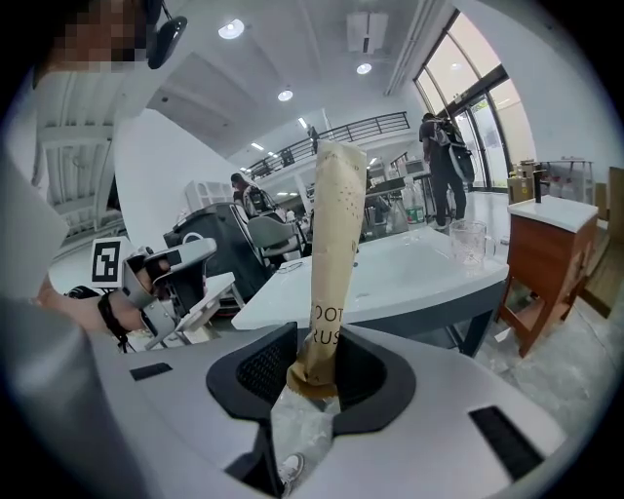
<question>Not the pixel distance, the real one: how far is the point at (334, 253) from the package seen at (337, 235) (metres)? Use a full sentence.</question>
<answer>A string stretched from the point at (334, 253) to the package seen at (337, 235) would measure 0.010 meters.</answer>
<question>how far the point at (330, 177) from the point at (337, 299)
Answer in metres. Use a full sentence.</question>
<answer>The point at (337, 299) lies at a distance from the point at (330, 177) of about 0.065 meters.</answer>
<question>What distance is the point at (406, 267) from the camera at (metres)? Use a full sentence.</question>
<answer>The camera is separated from the point at (406, 267) by 0.345 meters.</answer>
